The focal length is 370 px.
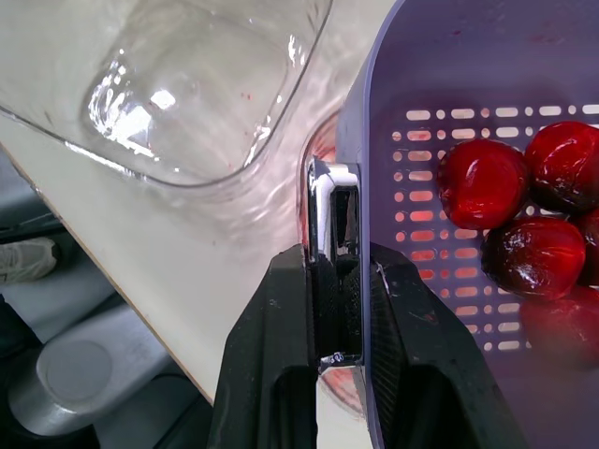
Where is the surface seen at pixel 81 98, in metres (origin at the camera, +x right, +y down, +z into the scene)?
(-0.147, -0.087, 0.244)

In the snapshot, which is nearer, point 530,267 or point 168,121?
point 530,267

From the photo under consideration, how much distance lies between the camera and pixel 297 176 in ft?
0.795

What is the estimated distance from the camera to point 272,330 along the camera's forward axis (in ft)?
0.205

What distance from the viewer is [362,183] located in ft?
0.244

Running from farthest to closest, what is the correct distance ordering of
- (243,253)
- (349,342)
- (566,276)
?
(243,253) → (566,276) → (349,342)

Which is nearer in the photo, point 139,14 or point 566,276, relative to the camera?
point 566,276

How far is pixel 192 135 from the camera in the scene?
0.802 ft

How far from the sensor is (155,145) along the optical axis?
24.3 centimetres

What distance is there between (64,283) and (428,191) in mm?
885

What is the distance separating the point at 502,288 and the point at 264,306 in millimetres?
109

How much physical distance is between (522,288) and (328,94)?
0.567ft

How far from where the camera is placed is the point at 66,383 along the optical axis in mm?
335

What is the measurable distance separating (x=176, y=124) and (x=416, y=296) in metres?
0.221

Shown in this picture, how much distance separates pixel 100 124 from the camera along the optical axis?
243 mm

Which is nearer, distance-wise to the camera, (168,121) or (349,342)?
(349,342)

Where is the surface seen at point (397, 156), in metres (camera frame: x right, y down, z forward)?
(0.037, -0.027, 0.140)

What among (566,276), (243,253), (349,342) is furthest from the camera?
(243,253)

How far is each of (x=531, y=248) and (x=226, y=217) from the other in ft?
0.568

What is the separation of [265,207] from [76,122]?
139mm

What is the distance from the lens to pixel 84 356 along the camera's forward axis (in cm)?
34.9

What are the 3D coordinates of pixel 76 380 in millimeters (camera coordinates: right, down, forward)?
(-209, 143, 339)

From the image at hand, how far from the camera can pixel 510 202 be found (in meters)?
0.127
